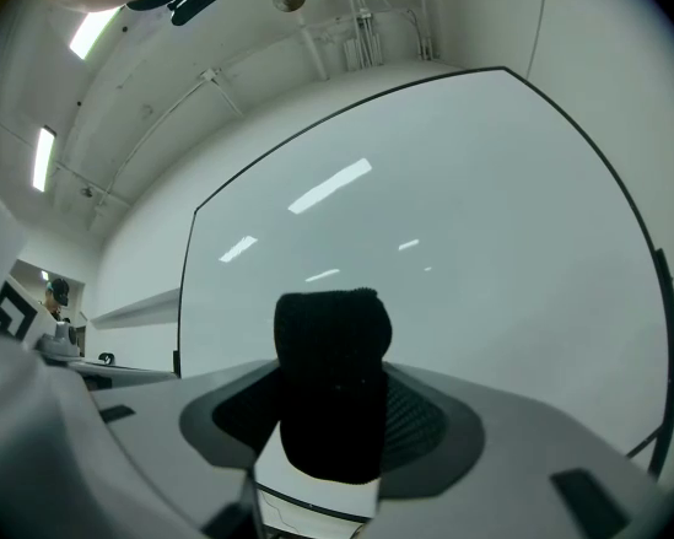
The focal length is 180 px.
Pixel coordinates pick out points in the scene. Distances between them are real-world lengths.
The estimated distance from point (354,198) to point (174,163) is ninety-seven inches.
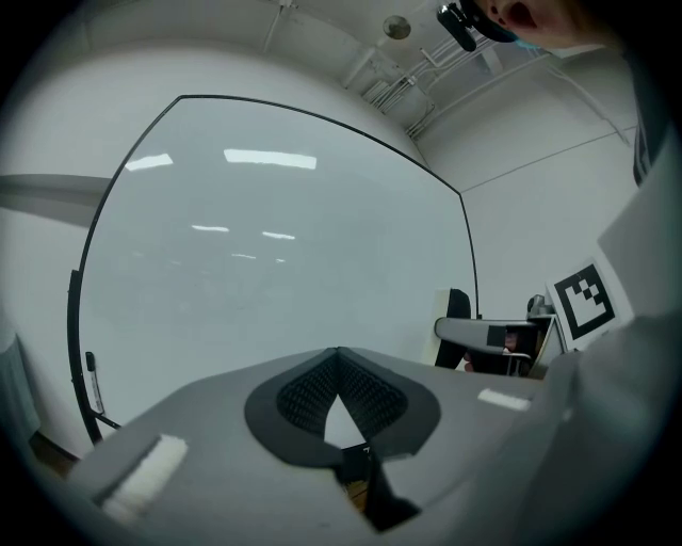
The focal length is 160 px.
The estimated distance from point (341,137) to point (388,139) is forty-five inches.
